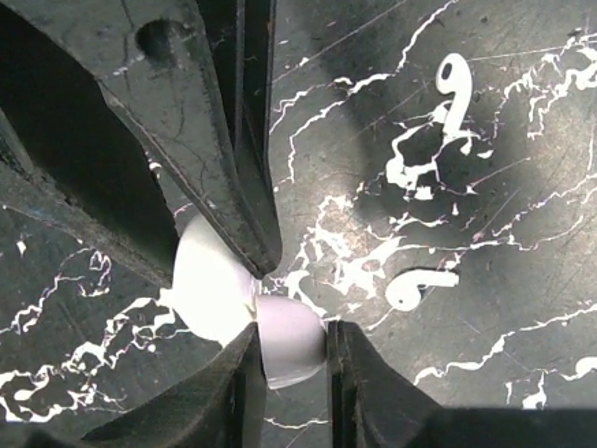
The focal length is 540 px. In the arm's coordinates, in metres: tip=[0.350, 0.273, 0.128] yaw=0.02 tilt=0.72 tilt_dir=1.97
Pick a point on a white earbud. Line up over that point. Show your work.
White earbud: at (403, 291)
Where the gripper would land: (298, 330)
Error right in the picture ≈ 0.014 m
Error up in the picture ≈ -0.013 m (measured in the arm's xy plane; from this camera angle, the point appears above the landing spot)
Picture right, in the arm's axes = (cos(yaw), sin(yaw)) = (cos(0.02), sin(0.02)) = (1.000, 0.020)
Picture up, in the arm's axes = (-sin(yaw), cos(yaw)) = (-0.020, 1.000)
Move = error right × picture right + error up × picture up = 0.014 × (1.000, 0.020) + (-0.013) × (-0.020, 1.000) = (0.014, -0.013) m
Goal = tip + move = (0.350, 0.273) + (0.014, -0.013) = (0.364, 0.260) m
Distance to move = √(0.014² + (-0.013)²) = 0.019 m
Lined up already (within 0.02 m)? 0.019 < 0.02, so yes
